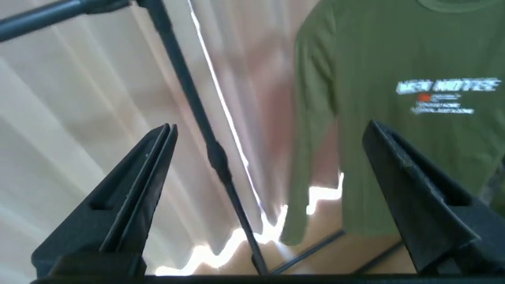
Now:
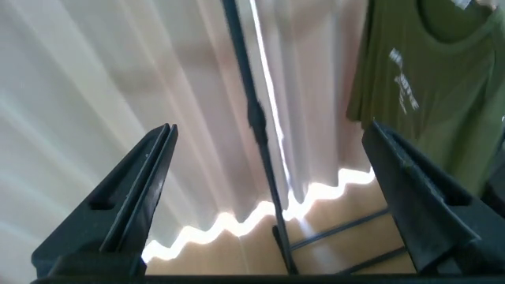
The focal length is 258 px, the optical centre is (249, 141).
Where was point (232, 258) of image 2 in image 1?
out of view
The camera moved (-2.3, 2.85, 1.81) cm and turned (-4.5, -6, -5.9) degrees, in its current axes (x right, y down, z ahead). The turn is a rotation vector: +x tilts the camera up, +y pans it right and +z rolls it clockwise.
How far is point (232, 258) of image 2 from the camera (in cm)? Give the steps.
Same point in image 1: out of view, so can't triangulate
Depth by eye ≈ 100.6 cm
